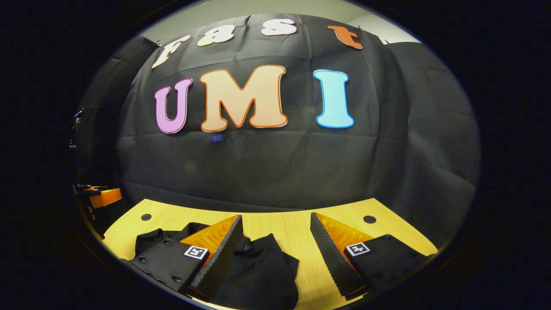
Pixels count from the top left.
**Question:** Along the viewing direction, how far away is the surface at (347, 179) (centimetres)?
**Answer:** 55.7

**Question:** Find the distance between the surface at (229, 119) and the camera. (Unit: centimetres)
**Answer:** 52.9

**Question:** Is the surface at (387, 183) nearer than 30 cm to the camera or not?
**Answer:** No.

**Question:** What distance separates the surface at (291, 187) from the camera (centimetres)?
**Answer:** 59.0

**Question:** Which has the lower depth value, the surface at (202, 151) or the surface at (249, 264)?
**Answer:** surface at (249, 264)

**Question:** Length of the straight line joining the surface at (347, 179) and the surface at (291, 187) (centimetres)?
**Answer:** 25.4

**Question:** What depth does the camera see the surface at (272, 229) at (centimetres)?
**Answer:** 40.3

